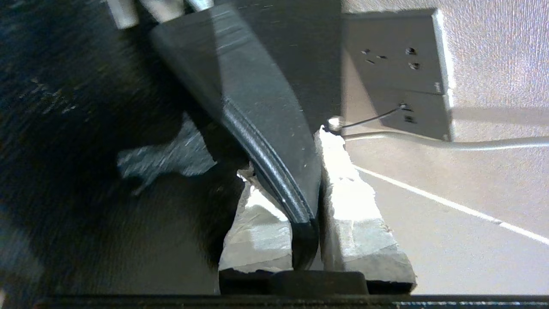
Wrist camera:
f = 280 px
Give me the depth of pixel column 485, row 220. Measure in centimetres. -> 45.8 cm
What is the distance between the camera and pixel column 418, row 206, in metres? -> 0.523 m
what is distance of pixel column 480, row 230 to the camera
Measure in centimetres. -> 45.5 cm
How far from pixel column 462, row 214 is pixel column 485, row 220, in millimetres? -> 32 mm
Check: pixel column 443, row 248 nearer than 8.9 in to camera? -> no
